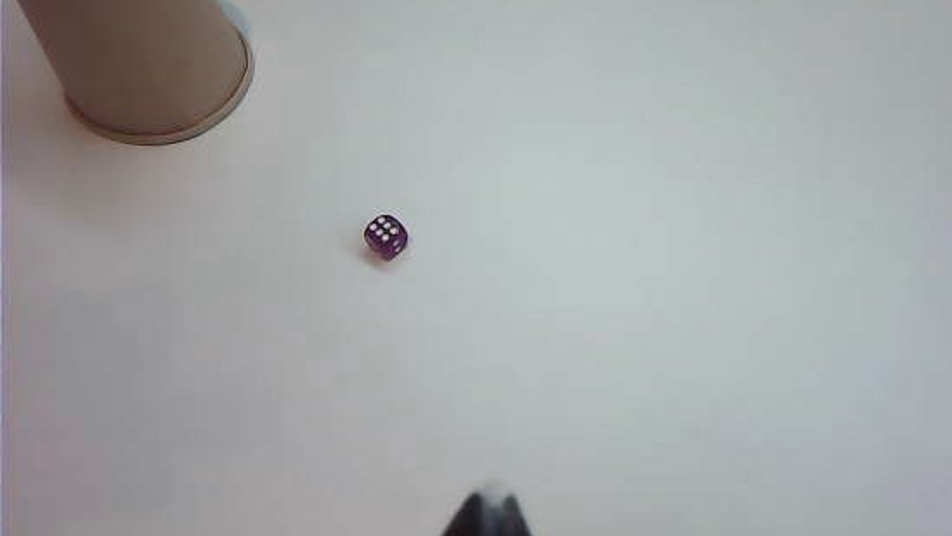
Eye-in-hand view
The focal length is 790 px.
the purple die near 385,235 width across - 0.017 meters
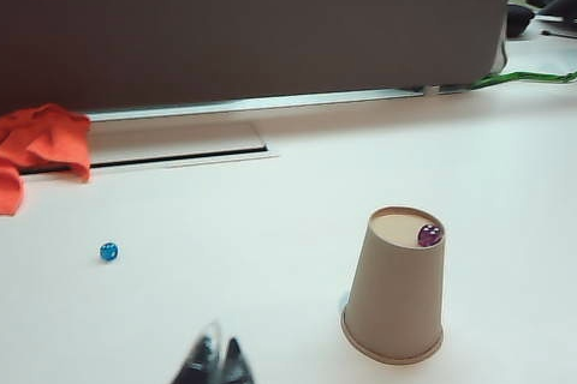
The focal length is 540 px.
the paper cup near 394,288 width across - 0.063 meters
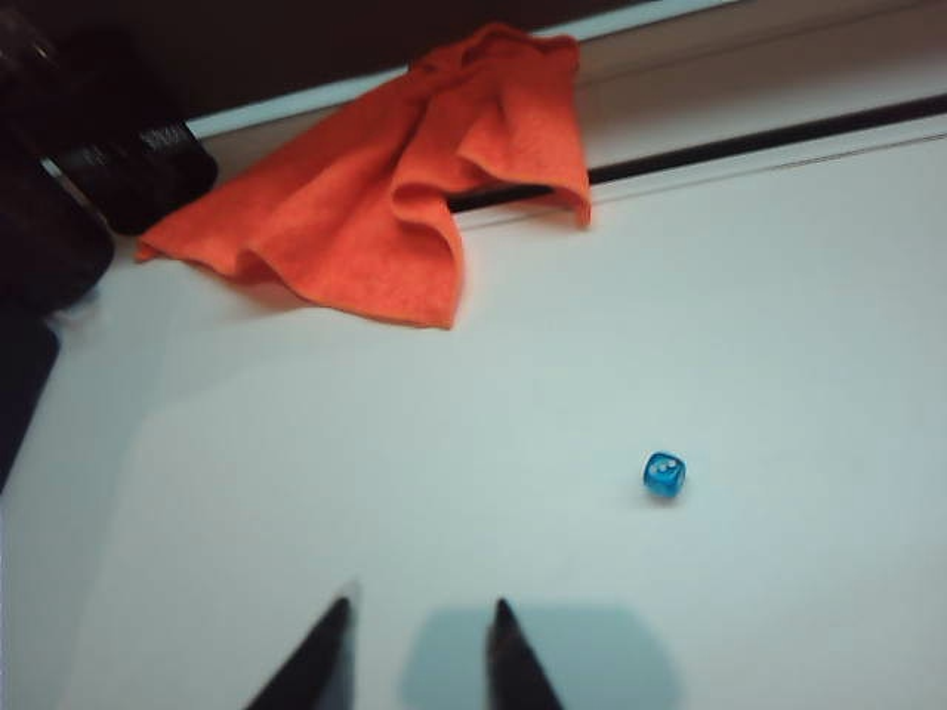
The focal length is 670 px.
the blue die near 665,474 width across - 0.014 meters
